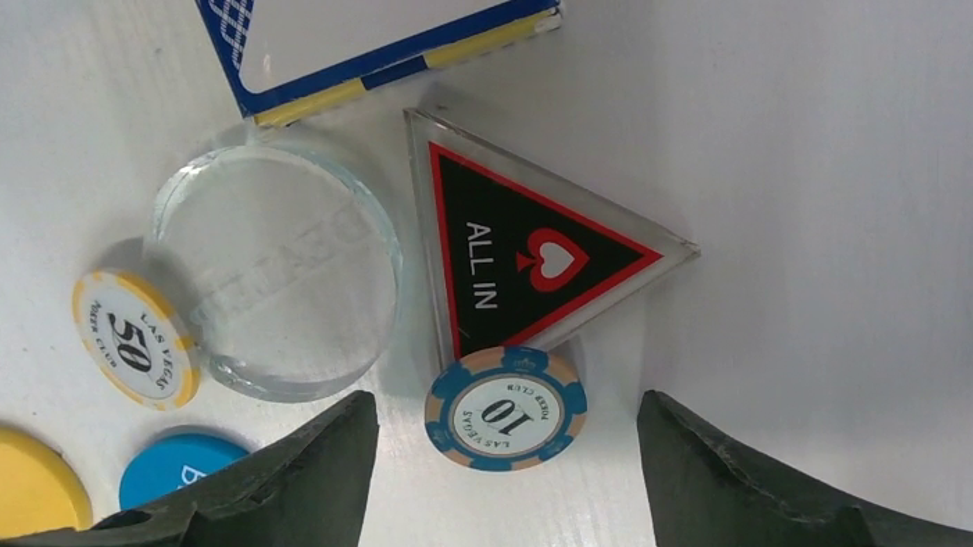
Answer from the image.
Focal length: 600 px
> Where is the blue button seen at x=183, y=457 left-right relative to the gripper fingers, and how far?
Left: 9.2 cm.
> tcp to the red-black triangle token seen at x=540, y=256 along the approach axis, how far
Approx. 1.7 cm.
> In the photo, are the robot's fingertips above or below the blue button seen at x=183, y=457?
Above.
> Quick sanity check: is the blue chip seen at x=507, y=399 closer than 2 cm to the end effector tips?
Yes.
